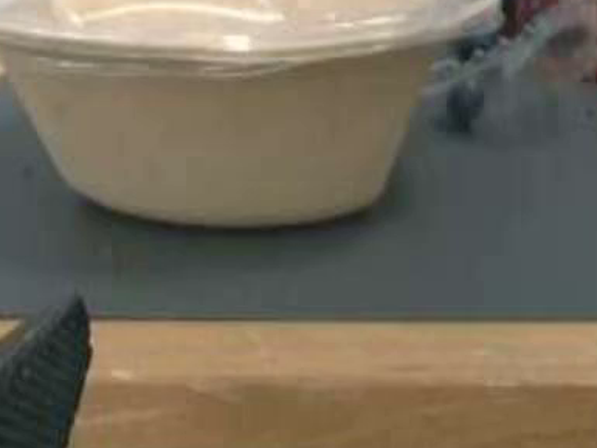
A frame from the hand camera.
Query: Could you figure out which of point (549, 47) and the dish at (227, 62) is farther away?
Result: Point (549, 47).
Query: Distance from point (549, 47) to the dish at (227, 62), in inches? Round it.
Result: 7 in.
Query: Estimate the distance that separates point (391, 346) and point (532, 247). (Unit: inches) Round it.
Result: 3 in.
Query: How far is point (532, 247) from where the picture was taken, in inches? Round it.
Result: 11 in.
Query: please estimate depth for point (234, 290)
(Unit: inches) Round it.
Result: 10 in.
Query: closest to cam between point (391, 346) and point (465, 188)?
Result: Point (391, 346).
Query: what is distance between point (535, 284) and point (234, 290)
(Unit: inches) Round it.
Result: 4 in.
